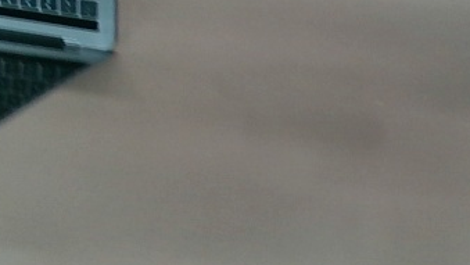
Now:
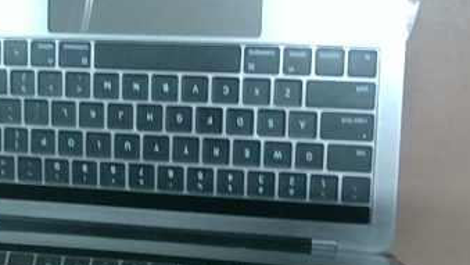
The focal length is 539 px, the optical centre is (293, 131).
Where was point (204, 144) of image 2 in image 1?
out of view
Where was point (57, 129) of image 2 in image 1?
out of view
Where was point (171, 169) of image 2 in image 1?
out of view
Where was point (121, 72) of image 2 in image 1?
out of view
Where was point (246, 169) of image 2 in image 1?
out of view
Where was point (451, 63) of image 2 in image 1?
out of view
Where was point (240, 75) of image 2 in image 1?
out of view
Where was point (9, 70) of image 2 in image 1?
out of view
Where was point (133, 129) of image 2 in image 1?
out of view
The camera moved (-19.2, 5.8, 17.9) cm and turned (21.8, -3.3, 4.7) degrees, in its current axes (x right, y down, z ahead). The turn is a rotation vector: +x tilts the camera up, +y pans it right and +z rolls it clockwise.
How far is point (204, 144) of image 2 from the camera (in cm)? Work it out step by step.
Same point in image 1: out of view, so can't triangulate
Depth by eye ≈ 32.4 cm
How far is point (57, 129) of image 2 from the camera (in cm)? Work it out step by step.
Same point in image 1: out of view, so can't triangulate
Depth by eye ≈ 33.6 cm
